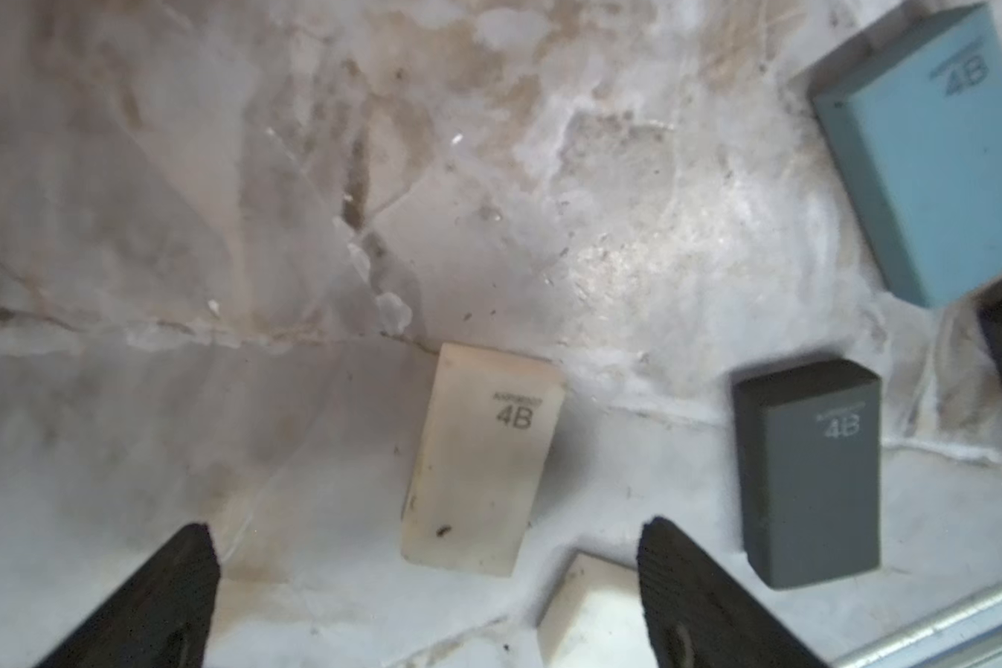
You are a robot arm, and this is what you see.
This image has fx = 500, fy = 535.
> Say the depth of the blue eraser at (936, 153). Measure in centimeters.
8.5
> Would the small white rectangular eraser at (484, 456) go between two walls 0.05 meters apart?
yes
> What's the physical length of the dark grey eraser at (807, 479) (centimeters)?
4.5
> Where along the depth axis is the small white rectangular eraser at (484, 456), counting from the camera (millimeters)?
103
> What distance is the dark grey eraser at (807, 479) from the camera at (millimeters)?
100
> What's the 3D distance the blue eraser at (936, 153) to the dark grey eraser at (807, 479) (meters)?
0.061
